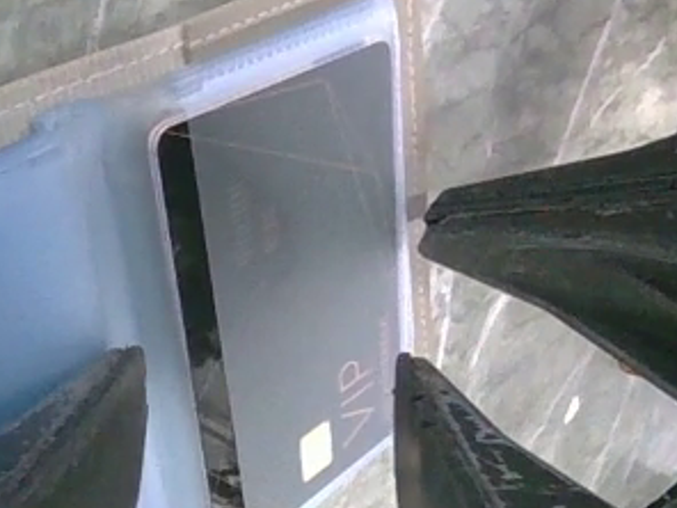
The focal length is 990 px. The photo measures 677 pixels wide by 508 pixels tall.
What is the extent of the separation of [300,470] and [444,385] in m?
0.07

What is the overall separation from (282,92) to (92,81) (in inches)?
1.22

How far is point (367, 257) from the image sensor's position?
18.8cm

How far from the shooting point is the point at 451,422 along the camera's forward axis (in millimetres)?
111

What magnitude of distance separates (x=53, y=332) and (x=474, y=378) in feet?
0.50

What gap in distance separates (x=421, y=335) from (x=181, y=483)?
0.285 feet

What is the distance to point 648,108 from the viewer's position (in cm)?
30.8

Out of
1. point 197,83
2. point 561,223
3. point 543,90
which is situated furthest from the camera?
point 543,90

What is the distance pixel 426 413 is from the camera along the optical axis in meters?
0.12

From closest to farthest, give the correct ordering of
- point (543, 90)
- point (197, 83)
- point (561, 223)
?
point (197, 83) < point (561, 223) < point (543, 90)

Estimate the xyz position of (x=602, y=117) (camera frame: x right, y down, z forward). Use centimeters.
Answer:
(7.5, -3.9, 28.2)

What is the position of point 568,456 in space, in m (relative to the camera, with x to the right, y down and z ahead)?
(0.078, 0.069, 0.339)

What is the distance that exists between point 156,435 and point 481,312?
0.12m

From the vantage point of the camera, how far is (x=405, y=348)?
210 mm

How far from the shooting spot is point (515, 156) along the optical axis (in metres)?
0.25

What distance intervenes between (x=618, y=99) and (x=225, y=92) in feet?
0.56

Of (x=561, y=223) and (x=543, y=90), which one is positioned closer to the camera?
(x=561, y=223)

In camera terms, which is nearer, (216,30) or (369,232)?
(216,30)

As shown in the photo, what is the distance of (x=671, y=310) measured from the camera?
175 millimetres

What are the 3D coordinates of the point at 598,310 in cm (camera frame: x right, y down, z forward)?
(4.9, 1.1, 19.0)

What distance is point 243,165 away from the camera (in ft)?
0.51

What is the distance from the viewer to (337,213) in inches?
6.99
